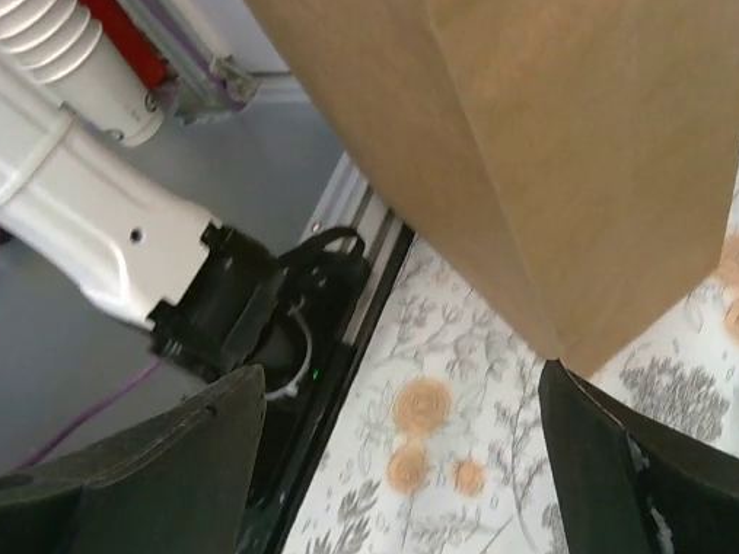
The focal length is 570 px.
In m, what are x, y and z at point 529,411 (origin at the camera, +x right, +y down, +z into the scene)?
(0.097, 0.082, 0.338)

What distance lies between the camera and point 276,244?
1.663 ft

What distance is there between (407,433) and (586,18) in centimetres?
26.9

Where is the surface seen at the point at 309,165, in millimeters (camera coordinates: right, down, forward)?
(-55, -103, 544)

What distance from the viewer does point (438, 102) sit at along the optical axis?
0.175 meters

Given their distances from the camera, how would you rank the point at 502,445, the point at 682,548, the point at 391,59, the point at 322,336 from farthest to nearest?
1. the point at 322,336
2. the point at 502,445
3. the point at 391,59
4. the point at 682,548

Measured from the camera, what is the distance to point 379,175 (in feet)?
1.247

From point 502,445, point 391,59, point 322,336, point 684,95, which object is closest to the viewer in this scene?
point 391,59

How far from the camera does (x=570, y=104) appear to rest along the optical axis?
0.586 feet

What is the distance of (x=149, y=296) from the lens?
286mm

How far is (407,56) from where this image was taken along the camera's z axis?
0.169 m

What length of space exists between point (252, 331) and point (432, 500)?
0.146 meters

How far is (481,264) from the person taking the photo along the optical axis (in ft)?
0.972

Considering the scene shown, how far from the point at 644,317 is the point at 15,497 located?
32.0 cm

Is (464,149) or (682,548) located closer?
(682,548)

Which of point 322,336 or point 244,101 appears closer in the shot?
point 322,336

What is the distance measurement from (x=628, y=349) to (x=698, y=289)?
0.187 feet

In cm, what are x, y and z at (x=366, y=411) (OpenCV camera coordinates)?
(-0.2, 9.1, 38.3)

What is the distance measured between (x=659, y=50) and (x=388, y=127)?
112 millimetres

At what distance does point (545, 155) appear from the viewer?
0.616 feet

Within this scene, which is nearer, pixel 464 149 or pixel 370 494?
pixel 464 149

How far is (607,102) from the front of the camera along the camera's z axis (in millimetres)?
187

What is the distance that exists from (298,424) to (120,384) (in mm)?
185
